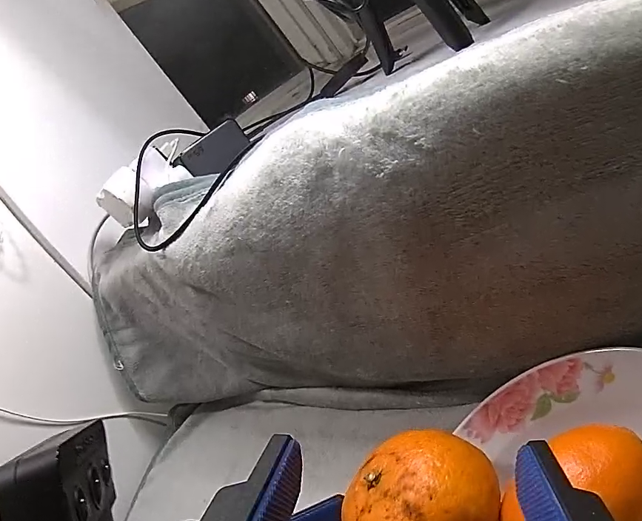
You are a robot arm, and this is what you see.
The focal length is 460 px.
Estimate the true distance between the surface at (501, 276) and the surface at (65, 360). Reply in plain English. Answer: In the real scene, the surface at (501, 276) and the surface at (65, 360) are separated by 495 mm, point to point.
So how far away from us is the surface at (65, 360) in this picture? Reply in plain English. Answer: From the viewpoint of this photo, the surface at (65, 360) is 479 mm away.
Less than 80 mm between the lens and the surface at (437, 71)? Answer: Nope.
Range to the surface at (174, 241)? Reply in plain English. Answer: The surface at (174, 241) appears at a camera distance of 330 mm.
Relative to the camera, is the surface at (144, 500) farther off than the surface at (501, 276)? Answer: Yep.
Find the real distance, not the image one, between the surface at (393, 509) and the surface at (437, 71). Reply in plain English. Answer: Going straight from the surface at (393, 509) to the surface at (437, 71) covers 184 mm.
